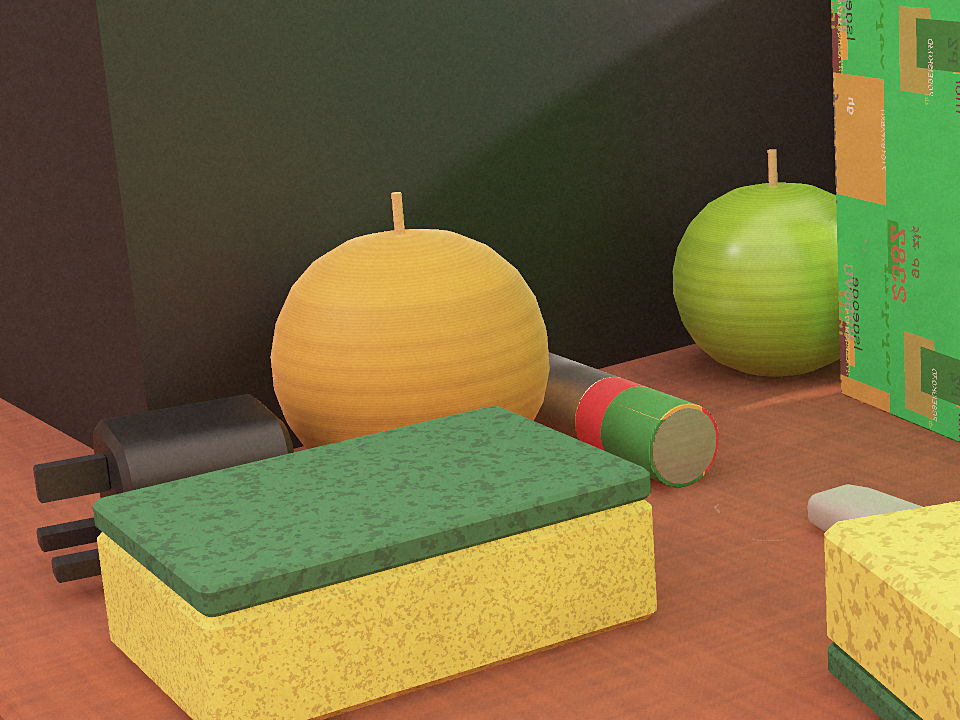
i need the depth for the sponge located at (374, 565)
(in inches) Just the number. 13.7
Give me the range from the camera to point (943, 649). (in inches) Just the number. 12.0
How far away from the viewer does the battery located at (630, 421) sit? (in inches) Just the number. 18.2
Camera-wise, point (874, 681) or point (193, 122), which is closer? point (874, 681)
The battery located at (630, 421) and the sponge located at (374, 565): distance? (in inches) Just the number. 5.1
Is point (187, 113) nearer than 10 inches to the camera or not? No
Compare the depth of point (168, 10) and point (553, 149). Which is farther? point (553, 149)
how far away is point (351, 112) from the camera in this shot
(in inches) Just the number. 19.9
